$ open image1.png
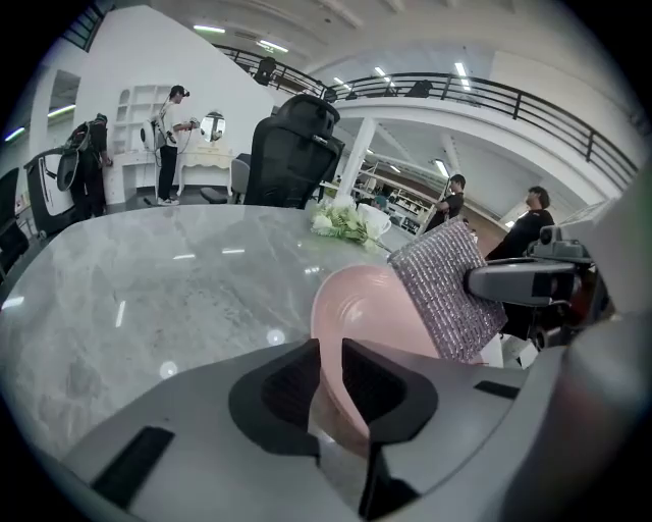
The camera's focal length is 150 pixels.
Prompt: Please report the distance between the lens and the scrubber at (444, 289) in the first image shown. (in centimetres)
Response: 12.1 cm

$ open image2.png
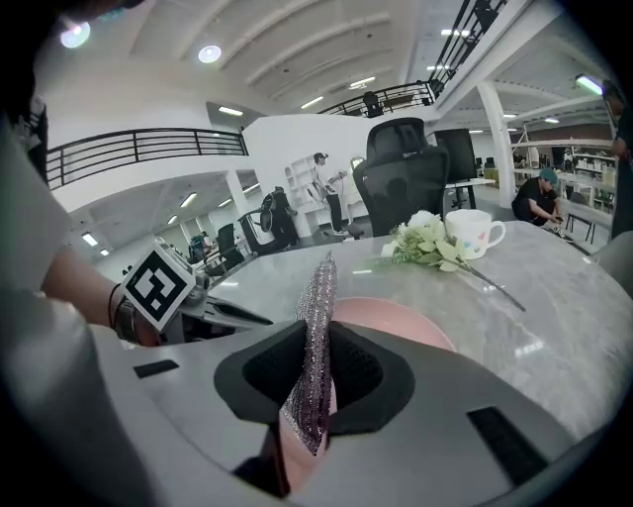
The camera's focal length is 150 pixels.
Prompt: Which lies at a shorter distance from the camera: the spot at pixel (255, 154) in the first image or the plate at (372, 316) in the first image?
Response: The plate at (372, 316) in the first image

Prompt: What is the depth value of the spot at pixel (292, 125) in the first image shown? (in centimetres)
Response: 46.7 cm

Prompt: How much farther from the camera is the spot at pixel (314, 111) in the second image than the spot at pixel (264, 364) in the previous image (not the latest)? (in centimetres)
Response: 354.8 cm

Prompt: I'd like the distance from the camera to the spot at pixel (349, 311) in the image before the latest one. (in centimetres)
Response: 19.1 cm

